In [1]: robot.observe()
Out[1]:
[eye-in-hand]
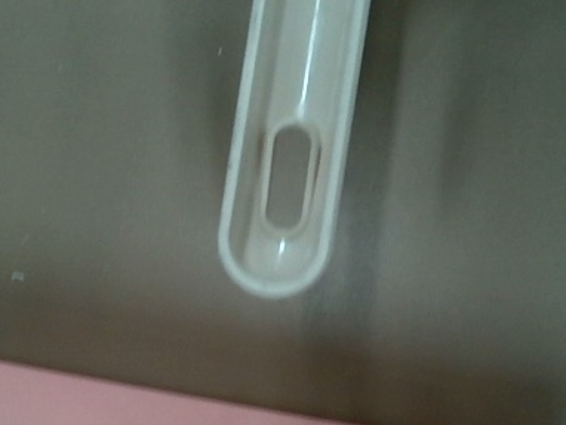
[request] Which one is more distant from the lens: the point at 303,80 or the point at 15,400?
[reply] The point at 15,400
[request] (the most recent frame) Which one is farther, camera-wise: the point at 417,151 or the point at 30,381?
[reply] The point at 30,381
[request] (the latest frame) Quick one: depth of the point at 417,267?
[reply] 24.4 cm
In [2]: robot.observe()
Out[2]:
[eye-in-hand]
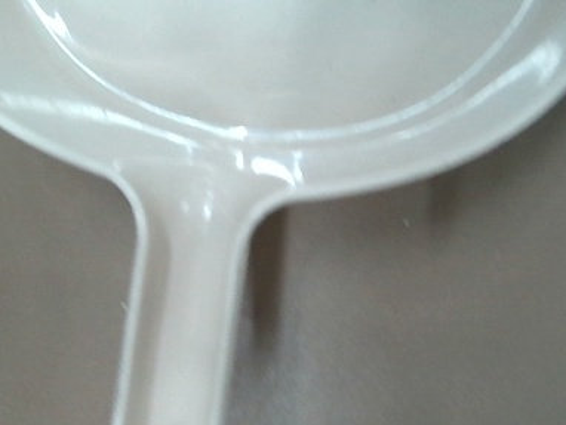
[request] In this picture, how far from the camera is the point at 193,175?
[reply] 17.2 cm
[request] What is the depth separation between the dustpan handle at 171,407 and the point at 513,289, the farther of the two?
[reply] 5.5 cm
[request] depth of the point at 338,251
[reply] 21.7 cm
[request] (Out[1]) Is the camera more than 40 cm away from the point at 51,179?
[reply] No
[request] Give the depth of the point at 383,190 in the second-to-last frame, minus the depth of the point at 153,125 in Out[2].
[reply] 3.2 cm
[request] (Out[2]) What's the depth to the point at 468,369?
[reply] 22.0 cm
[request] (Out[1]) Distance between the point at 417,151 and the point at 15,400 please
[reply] 20.6 cm
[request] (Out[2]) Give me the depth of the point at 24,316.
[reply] 23.7 cm
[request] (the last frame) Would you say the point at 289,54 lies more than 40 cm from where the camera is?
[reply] No
